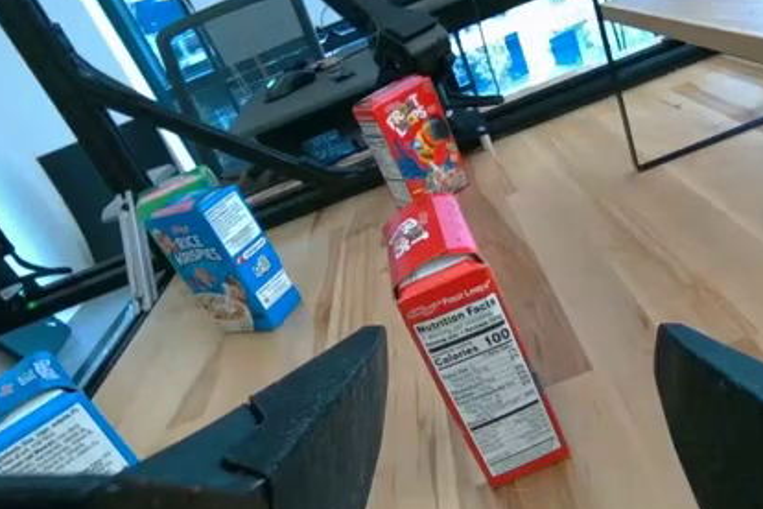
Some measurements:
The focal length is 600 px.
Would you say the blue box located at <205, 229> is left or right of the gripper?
Left
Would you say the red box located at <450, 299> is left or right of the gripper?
Left
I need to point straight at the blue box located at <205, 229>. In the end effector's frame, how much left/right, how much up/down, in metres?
0.221 metres to the left; 0.096 metres down
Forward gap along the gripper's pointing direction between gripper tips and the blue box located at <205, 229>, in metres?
0.347 metres
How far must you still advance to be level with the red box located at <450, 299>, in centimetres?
11.7 centimetres
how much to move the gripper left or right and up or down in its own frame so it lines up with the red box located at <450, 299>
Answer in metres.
0.020 metres to the left; 0.047 metres down
